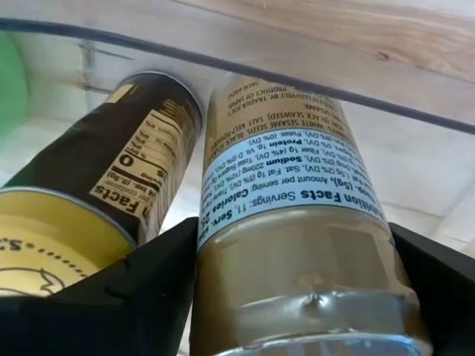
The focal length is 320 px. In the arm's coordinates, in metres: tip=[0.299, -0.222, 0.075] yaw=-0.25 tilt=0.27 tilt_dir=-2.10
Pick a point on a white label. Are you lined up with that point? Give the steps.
White label: pixel (287, 198)
Going straight down, the gripper lands at: (294, 124)
Error right in the image ~ -0.004 m
Error up in the image ~ 0.028 m (measured parallel to the ground, though from here the point appears below the landing spot)
Image right, in the arm's axes = (cos(yaw), sin(yaw)) = (cos(-0.25), sin(-0.25)) = (0.969, -0.247)
Image up, in the arm's axes = (-sin(yaw), cos(yaw)) = (0.247, 0.969)
Move = error right * image right + error up * image up = -0.004 * (0.969, -0.247) + 0.028 * (0.247, 0.969) = (0.003, 0.028) m
Target = tip + move = (0.299, -0.222) + (0.003, 0.028) = (0.302, -0.194) m
Length of the move = sqrt(0.003**2 + 0.028**2) = 0.028 m
Lined up (within 0.02 m)? 0.028 >= 0.02, so no
